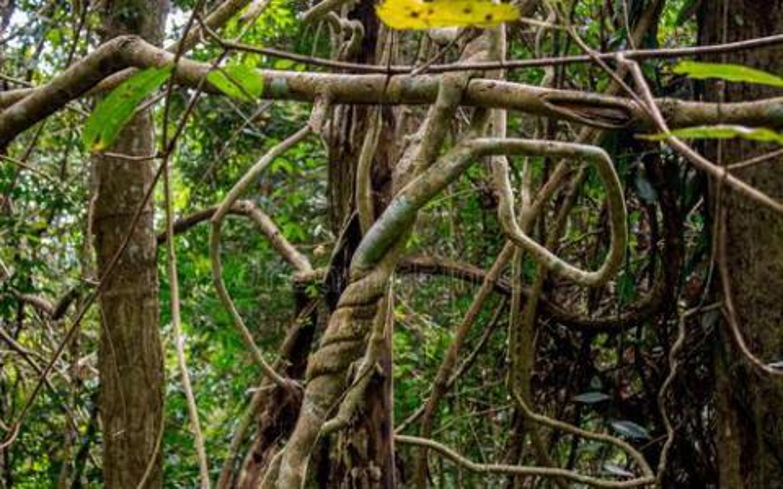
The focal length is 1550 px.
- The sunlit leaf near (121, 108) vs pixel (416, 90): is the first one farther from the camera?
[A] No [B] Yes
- [A] No
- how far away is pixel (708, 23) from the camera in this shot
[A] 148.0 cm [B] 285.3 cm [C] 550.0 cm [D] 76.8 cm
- [B] 285.3 cm
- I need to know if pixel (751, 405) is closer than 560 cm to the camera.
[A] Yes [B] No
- [A] Yes
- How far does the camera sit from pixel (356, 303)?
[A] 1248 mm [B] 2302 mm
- [B] 2302 mm
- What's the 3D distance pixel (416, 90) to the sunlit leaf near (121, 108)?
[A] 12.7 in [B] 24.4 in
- [B] 24.4 in
